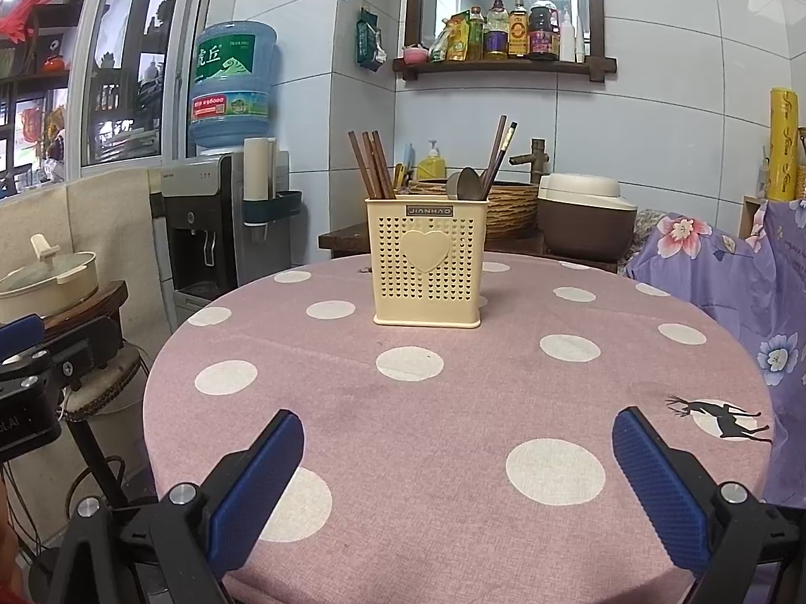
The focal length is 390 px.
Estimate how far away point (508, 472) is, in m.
0.249
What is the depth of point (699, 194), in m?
1.100
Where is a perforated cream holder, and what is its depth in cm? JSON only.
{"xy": [427, 241], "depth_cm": 44.3}
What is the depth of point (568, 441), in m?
0.281
